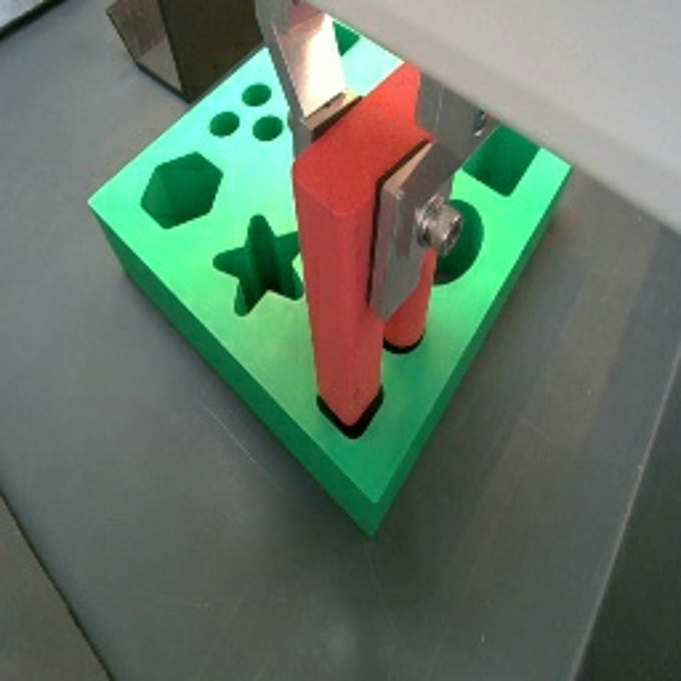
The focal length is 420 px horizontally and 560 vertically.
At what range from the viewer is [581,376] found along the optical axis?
0.840ft

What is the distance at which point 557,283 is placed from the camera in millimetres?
285

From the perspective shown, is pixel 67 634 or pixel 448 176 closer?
pixel 448 176

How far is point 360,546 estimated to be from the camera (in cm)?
22.0

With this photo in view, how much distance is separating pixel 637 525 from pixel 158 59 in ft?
1.555

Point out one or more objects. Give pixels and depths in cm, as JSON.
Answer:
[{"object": "star", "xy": [262, 267], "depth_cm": 27.1}, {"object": "green block", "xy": [187, 267], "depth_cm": 23.8}, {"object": "hexagon", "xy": [182, 187], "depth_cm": 29.3}]

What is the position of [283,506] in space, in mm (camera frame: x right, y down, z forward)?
(-27, 68, 231)

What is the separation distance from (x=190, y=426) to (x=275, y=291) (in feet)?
0.280

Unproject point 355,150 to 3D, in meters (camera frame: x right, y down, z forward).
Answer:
(0.007, -0.043, 0.122)

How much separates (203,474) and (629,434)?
0.811 feet

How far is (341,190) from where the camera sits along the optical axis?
0.380ft

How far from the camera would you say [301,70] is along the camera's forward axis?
120mm

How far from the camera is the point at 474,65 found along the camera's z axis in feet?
0.227

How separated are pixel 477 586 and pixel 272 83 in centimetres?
28.2

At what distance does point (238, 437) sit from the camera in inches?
9.76

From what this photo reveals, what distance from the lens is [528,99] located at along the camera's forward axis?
0.216ft

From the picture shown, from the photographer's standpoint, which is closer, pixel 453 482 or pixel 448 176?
pixel 448 176

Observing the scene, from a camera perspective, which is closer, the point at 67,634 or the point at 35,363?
the point at 67,634
